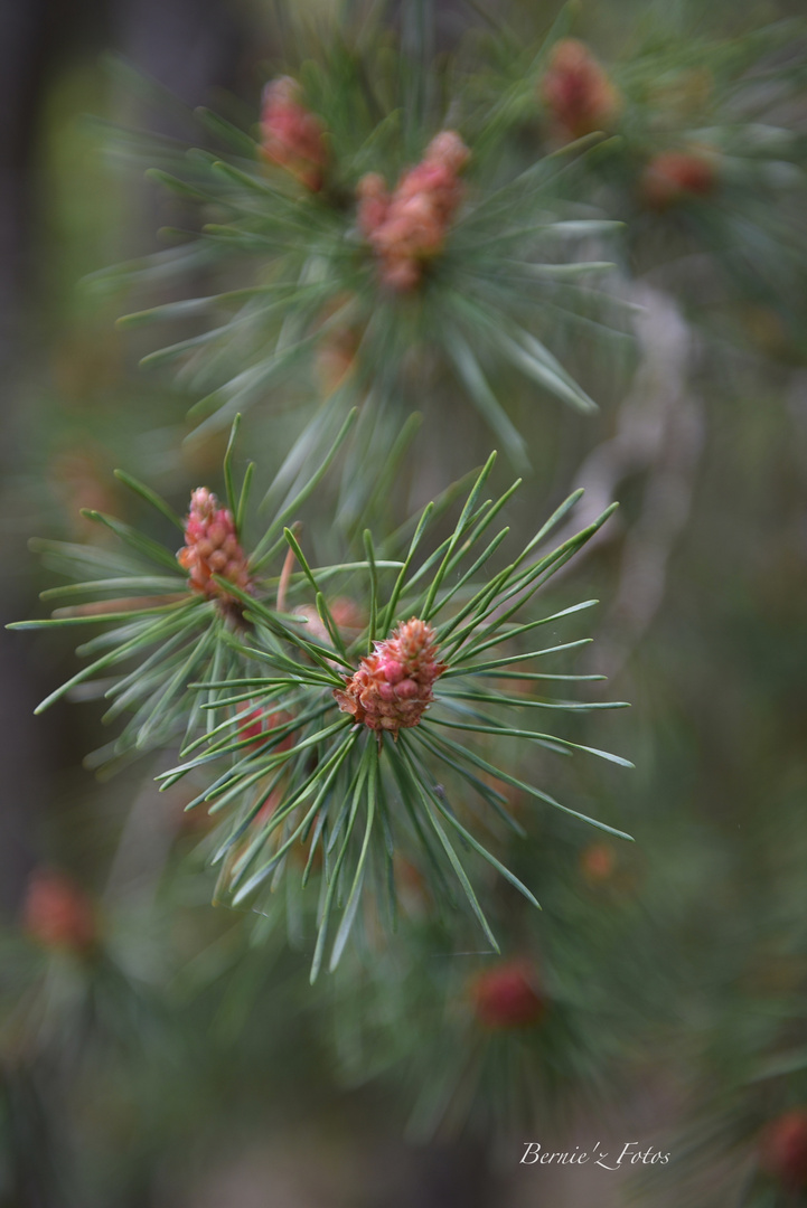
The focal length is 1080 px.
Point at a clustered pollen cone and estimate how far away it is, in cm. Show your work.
Location: (413, 210)
Endpoints: (381, 277), (454, 131)
Size in the image = sqrt((454 - 381)**2 + (277 - 131)**2) = 163 px
Actual size ~ 2.8 cm
Distance = focal length * actual size / size in the image = 1080 * 2.8 / 163 = 18.6 cm
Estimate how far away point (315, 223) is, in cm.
18.5
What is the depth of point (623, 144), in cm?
20.3
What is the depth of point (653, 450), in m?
0.256
